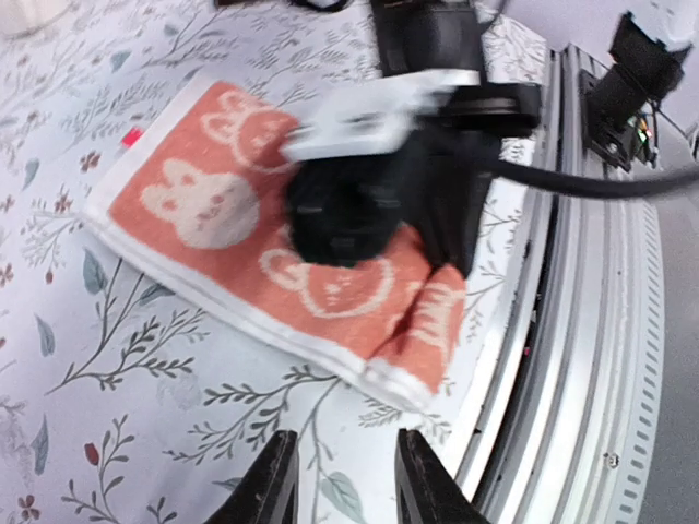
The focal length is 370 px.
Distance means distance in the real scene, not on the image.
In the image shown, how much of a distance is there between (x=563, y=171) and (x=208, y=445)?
0.354 metres

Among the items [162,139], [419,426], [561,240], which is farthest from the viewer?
[561,240]

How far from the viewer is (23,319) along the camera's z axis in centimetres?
15.1

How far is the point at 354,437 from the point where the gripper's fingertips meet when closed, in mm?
81

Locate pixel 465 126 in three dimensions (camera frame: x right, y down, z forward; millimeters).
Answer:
(50, -55, 144)

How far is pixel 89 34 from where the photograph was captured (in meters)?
0.265

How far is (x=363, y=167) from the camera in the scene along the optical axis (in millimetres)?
92

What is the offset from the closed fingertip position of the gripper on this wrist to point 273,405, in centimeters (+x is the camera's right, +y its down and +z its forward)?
(-3.5, 1.9, 7.2)

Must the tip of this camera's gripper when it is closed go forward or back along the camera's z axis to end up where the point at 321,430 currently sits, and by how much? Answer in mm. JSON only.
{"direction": "forward", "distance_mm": 71}

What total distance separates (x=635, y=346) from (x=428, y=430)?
188mm

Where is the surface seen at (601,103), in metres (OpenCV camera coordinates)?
(0.301, -0.182, 0.343)

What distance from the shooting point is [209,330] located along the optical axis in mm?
176

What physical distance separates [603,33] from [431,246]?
1.939 ft

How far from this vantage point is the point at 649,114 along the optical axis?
1.347 feet

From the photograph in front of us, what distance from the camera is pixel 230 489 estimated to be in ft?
0.470

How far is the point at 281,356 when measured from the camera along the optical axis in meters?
0.178

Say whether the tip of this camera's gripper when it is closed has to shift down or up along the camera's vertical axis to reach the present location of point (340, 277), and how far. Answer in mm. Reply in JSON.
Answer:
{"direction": "up", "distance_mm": 41}

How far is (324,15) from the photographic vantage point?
0.332 meters

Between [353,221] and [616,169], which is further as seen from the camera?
[616,169]

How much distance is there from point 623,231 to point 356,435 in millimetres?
294

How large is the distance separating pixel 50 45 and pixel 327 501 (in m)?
0.449

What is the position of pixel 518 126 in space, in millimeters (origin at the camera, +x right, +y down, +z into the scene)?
(70, -54, 135)

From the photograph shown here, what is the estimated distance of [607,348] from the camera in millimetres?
218

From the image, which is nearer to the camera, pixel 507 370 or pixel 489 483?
pixel 489 483

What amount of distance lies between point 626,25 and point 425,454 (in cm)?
43.7

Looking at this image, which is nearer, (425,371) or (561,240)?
(425,371)

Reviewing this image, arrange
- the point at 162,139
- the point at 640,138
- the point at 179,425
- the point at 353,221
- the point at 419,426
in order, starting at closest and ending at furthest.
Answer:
the point at 353,221
the point at 179,425
the point at 419,426
the point at 162,139
the point at 640,138
